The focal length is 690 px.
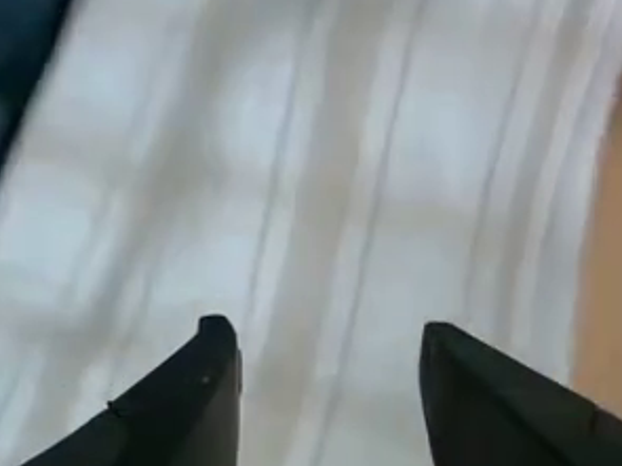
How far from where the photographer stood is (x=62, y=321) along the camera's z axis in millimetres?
278

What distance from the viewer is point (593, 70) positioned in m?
0.278

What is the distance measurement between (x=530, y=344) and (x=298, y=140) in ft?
0.399

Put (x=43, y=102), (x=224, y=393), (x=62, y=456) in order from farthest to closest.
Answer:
(x=43, y=102) → (x=224, y=393) → (x=62, y=456)

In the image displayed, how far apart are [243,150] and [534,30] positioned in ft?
0.428

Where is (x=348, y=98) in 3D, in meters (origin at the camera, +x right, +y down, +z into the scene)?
(0.016, -0.056, 0.289)

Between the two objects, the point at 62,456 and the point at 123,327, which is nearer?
the point at 62,456

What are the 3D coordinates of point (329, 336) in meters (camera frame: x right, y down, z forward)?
(0.007, 0.040, 0.263)

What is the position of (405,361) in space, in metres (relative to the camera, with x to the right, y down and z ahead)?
(0.035, 0.048, 0.257)

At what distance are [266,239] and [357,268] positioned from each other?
38 millimetres

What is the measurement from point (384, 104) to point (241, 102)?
0.061 meters

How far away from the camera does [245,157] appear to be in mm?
288

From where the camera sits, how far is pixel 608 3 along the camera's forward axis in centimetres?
27.7

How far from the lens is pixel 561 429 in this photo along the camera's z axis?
2.82 inches

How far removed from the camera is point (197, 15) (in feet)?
1.015

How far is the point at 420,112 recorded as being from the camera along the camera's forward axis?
0.284 metres

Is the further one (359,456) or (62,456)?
(359,456)

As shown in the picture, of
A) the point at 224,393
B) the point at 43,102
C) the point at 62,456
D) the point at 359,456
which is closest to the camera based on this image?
the point at 62,456

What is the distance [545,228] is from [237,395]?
0.642 feet

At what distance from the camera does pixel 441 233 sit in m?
0.269

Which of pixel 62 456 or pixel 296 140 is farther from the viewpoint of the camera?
pixel 296 140

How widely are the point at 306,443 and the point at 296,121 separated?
0.130 meters

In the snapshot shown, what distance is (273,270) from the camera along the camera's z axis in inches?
10.75
